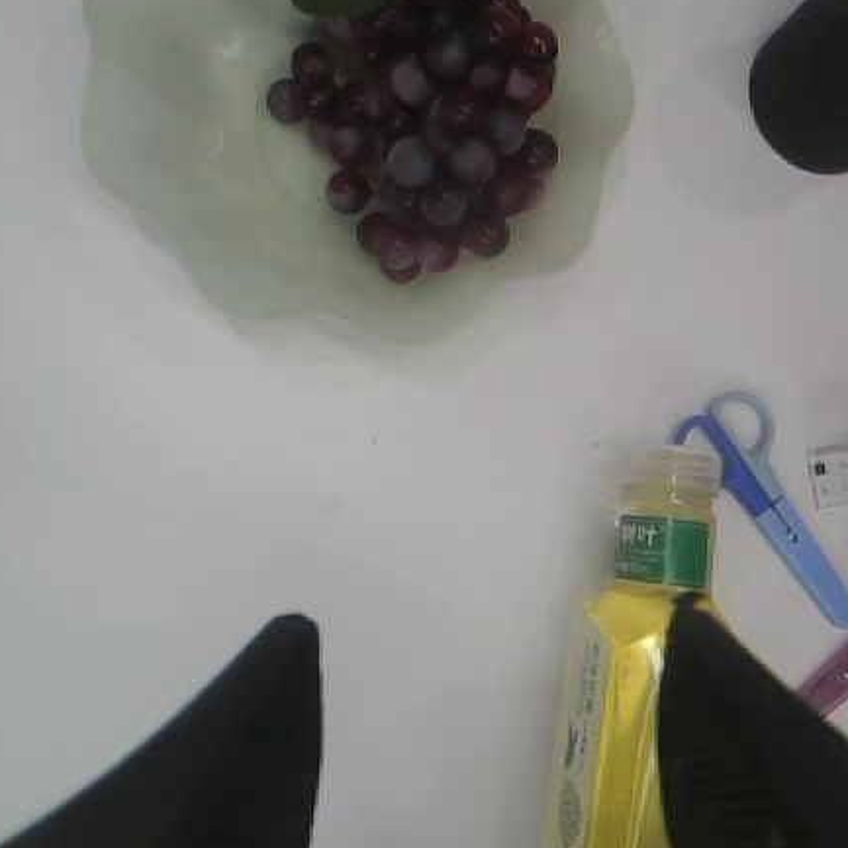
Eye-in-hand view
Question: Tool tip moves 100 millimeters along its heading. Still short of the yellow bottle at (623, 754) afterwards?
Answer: Yes

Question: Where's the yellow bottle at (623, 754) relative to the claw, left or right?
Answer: I'd say right.

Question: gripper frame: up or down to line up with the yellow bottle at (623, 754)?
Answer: It's down in the gripper's frame.

